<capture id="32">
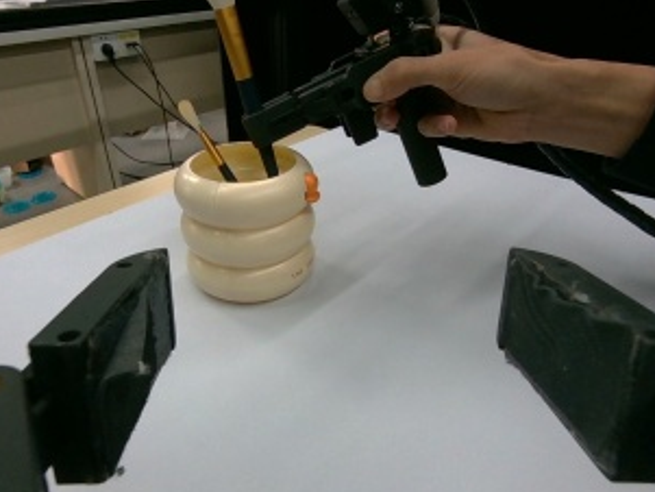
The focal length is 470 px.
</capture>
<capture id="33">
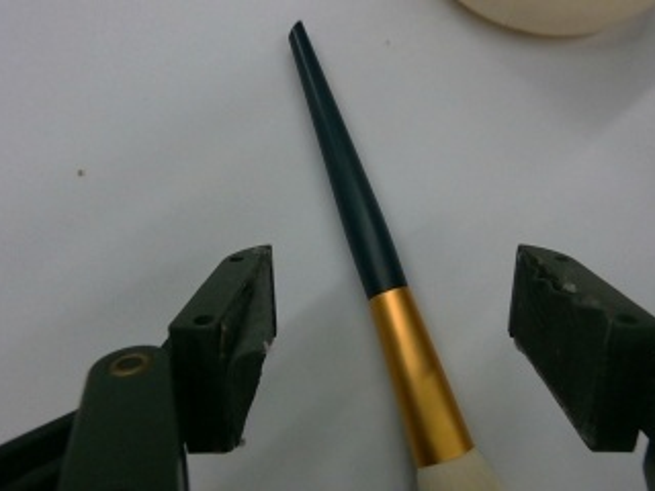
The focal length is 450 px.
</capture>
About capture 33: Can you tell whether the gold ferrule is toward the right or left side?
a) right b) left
a
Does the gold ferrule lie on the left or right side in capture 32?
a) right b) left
b
